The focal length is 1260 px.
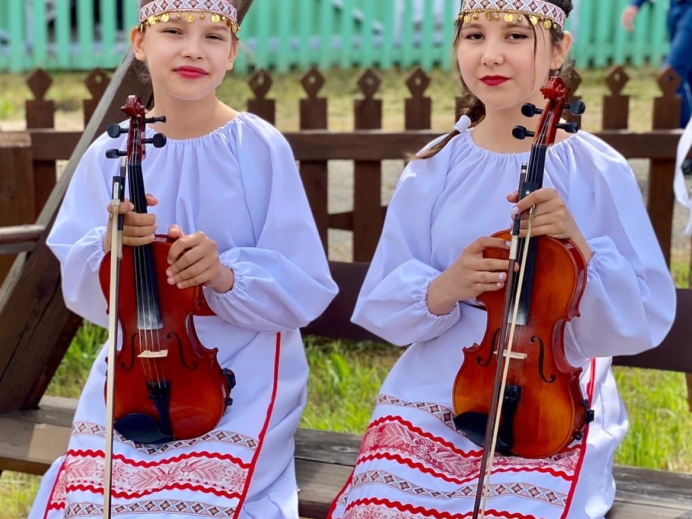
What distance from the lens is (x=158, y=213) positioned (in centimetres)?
285

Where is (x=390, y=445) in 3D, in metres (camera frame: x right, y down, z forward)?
(0.09, 0.38, 2.57)

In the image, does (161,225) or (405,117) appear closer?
(161,225)

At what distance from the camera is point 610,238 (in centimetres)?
261

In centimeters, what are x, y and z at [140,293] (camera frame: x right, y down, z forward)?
(-42, 7, 258)

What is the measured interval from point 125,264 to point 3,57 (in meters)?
9.96

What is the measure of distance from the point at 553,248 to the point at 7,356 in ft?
5.34

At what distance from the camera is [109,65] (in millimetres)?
12188

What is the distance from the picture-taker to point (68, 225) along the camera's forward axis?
291cm

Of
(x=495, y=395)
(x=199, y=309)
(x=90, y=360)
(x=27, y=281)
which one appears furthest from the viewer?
(x=90, y=360)

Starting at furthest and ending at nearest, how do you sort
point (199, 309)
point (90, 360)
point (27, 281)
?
1. point (90, 360)
2. point (27, 281)
3. point (199, 309)

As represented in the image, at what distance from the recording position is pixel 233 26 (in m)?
2.82

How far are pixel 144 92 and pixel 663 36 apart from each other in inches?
419

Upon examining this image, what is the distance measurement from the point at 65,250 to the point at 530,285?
111 cm

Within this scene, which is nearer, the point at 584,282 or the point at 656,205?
the point at 584,282

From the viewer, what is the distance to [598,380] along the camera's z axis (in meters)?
2.71

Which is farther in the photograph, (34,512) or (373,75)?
(373,75)

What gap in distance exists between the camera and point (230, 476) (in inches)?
103

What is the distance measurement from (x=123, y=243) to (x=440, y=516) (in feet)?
2.78

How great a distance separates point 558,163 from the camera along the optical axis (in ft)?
8.79

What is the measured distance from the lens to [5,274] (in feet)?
17.9

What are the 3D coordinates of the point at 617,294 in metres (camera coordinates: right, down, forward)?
(0.54, 0.07, 2.54)

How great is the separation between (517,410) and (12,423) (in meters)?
1.47
